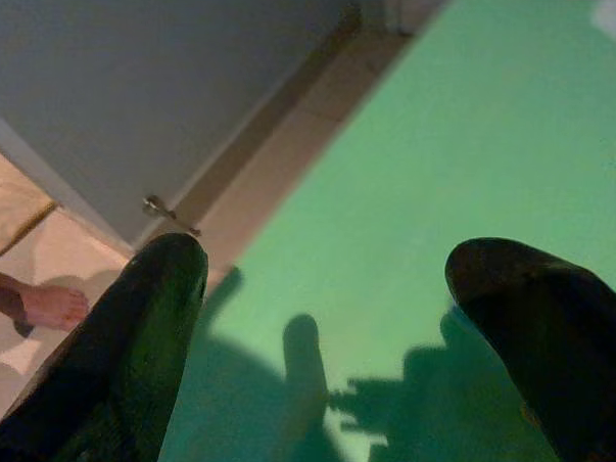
(1) The door stop at pixel (x=163, y=208) is how far from the camera? (in millimeters) No need to be exact.
Solution: 884
(2) If you measured from the camera, how much farther would the surface at (x=76, y=298) be than the surface at (x=349, y=137)? (in millimeters) No need to be exact.
Solution: 611
(3) Give the 3D distance separating the door stop at pixel (x=163, y=208) and the surface at (x=254, y=303). (in millimeters) No need to be exact.
Solution: 721
(4) i need the depth for the surface at (x=309, y=224)
(in millimeters) No need to be exact.
Solution: 252
(5) I need to know if the surface at (x=429, y=209) is closer than 400 millimeters to the camera. True or false?
Solution: true
(6) Estimate the distance between the camera and the surface at (x=539, y=414). (in millimeters) No need to be exact.
Solution: 79
(7) Looking at this photo, what's the depth of the surface at (x=308, y=435)? (in millimeters) No need to be exact.
Solution: 189
